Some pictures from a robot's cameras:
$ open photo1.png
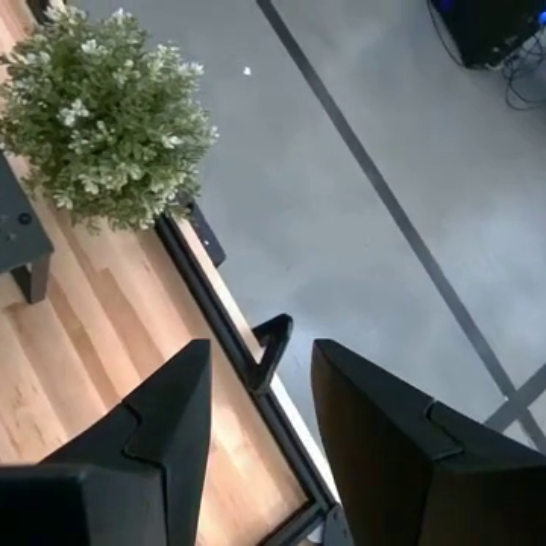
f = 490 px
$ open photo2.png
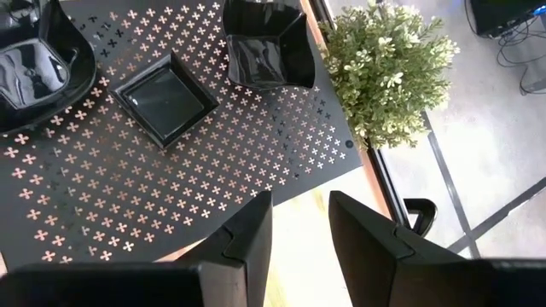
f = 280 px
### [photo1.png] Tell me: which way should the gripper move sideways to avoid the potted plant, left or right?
right

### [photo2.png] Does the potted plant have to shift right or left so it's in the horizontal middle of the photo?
left

